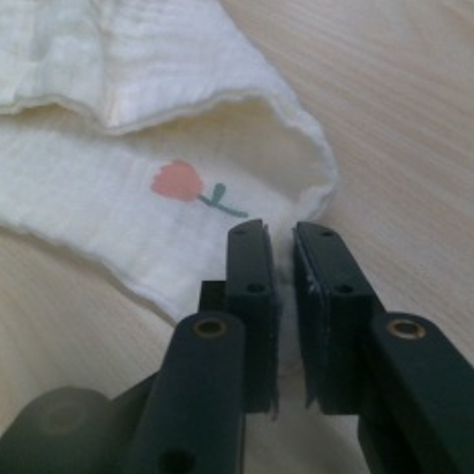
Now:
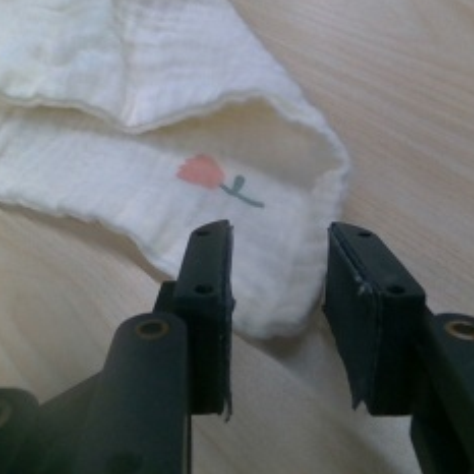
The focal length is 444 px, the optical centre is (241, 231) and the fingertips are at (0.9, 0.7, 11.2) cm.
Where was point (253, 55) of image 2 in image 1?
[245, 52]
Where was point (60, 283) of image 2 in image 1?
out of view
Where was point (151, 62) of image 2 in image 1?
[132, 55]
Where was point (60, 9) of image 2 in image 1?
out of view
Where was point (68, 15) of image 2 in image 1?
[42, 1]
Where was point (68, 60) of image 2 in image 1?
[44, 52]
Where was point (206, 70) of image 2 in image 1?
[193, 66]
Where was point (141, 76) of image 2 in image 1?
[121, 71]
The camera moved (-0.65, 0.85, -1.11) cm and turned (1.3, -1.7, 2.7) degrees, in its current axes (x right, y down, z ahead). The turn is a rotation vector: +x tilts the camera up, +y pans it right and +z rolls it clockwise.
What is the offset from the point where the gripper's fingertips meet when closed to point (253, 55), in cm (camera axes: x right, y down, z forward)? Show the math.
Same point in image 1: (245, 52)
Lens distortion: small
Without the rotation = (245, 52) rotated by (-1.3, 1.7, -2.7) degrees = (250, 63)
Parallax in y = 63 - 55 = 8 px, too small to triangulate
Depth ≈ 13.3 cm
Right of the camera = (x - centre x) * depth / focal length = (253 - 241) * 13.3 / 444 = 0.4 cm
Down from the camera = (y - centre y) * depth / focal length = (55 - 231) * 13.3 / 444 = -5.3 cm
Offset = (right, down, depth) - fingertips = (0.4, -5.3, 13.3) - (0.9, 0.7, 11.2) = (-0.5, -6.0, 2.1) cm
Would the fingertips close on that exact spot? no
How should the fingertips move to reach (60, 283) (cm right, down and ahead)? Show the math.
Same point in image 1: out of view, so can't triangulate
Depth ≈ 12.5 cm
Right of the camera = (x - centre x) * depth / focal length = (60 - 241) * 12.5 / 444 = -5.1 cm
Down from the camera = (y - centre y) * depth / focal length = (283 - 231) * 12.5 / 444 = 1.5 cm
Offset = (right, down, depth) - fingertips = (-5.1, 1.5, 12.5) - (0.9, 0.7, 11.2) = (-6.0, 0.8, 1.3) cm
Would the fingertips close on that exact spot? no
